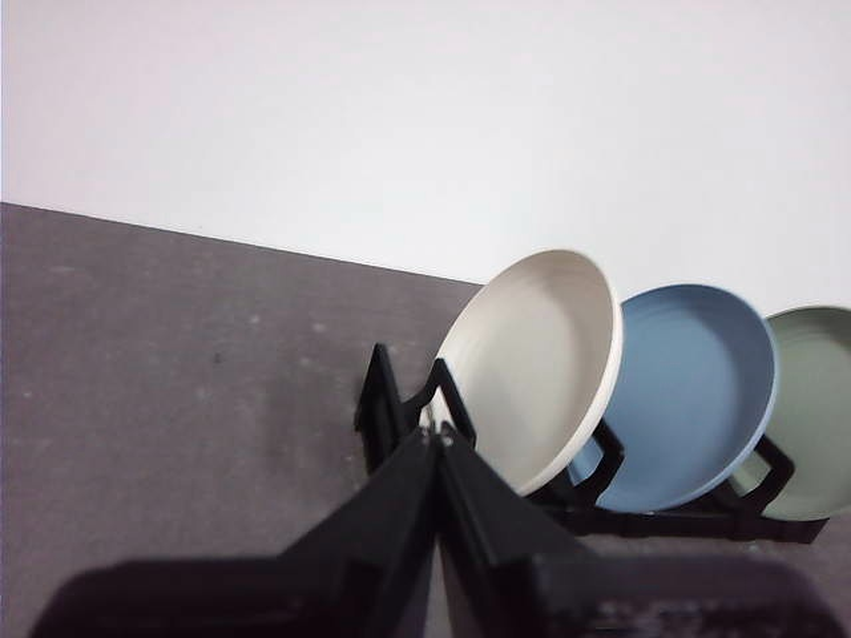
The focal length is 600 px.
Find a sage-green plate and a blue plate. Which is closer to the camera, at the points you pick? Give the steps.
Sage-green plate: at (818, 407), depth ≈ 54.1 cm
Blue plate: at (693, 392), depth ≈ 47.8 cm
Compare the depths: 47.8 < 54.1
Closer: blue plate
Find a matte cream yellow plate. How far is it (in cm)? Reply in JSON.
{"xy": [539, 359], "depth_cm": 46.5}
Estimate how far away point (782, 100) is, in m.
0.828
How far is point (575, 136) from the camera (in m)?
0.803
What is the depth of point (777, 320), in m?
0.581
